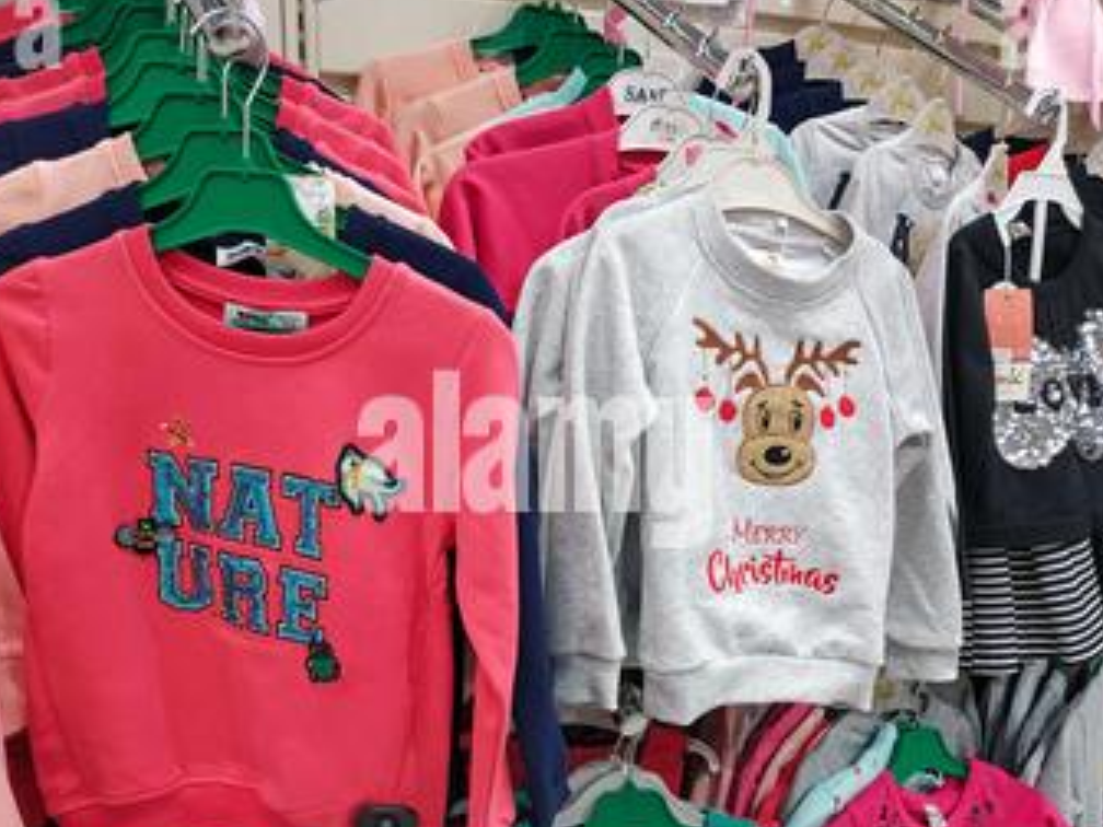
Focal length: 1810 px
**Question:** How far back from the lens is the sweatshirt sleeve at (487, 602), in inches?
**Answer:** Estimated at 44.8 inches.

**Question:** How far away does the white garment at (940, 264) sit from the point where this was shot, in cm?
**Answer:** Its depth is about 140.4 centimetres.

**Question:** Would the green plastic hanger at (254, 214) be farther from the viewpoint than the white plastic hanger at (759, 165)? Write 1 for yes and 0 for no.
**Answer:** 0

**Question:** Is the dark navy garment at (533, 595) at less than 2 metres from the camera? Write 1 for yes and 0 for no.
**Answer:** 1

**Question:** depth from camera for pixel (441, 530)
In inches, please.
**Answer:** Its depth is about 45.6 inches.

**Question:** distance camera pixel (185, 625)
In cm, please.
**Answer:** I'd estimate 118.0 centimetres.

